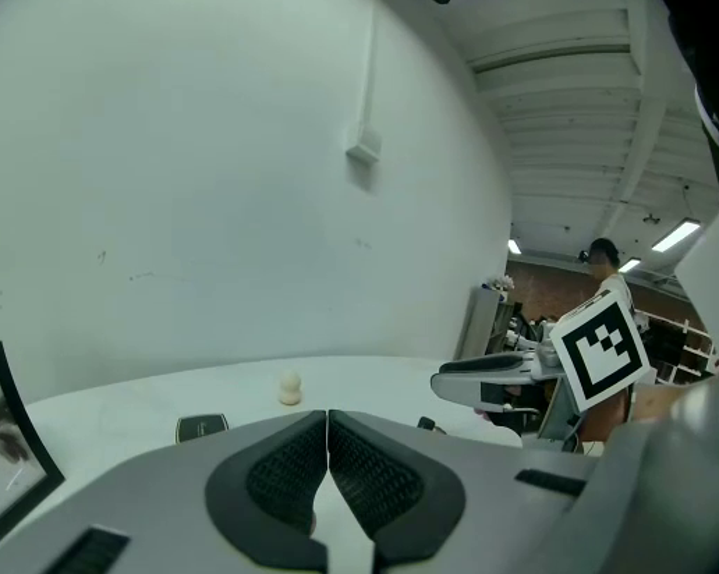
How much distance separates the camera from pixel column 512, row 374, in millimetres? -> 157
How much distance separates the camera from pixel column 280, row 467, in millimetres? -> 59
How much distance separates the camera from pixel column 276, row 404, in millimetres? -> 302
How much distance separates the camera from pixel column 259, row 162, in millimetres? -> 385
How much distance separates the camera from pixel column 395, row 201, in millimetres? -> 679
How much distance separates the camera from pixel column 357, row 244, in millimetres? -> 594
